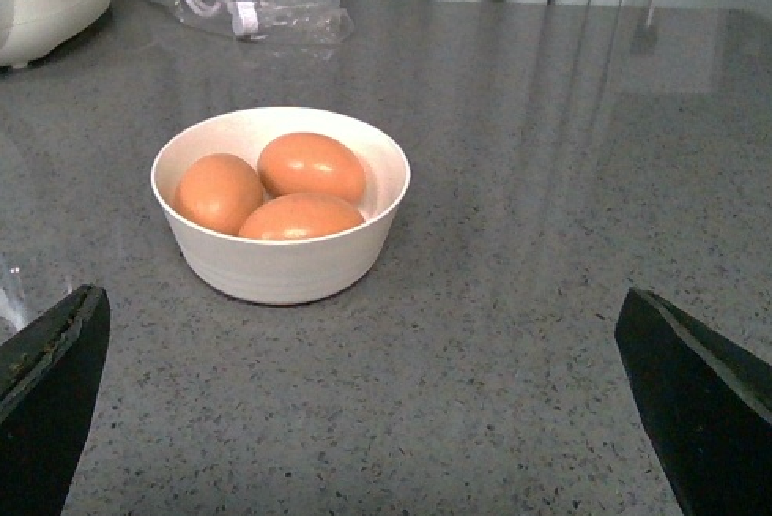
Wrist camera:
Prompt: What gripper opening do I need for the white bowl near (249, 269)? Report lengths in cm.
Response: ~10.9 centimetres

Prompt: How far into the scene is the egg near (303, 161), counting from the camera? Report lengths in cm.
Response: ~31.0 centimetres

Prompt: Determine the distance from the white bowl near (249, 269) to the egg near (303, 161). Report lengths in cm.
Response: ~7.3 centimetres

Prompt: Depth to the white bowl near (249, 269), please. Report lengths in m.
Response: ~0.256 metres

